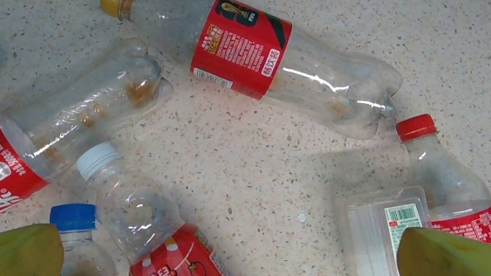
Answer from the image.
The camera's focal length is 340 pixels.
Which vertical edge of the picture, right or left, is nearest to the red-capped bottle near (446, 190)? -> right
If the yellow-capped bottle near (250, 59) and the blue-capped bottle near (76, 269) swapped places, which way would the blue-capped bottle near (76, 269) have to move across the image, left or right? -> right
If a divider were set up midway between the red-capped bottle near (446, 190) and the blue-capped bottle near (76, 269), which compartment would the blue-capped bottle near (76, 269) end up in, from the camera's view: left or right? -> left
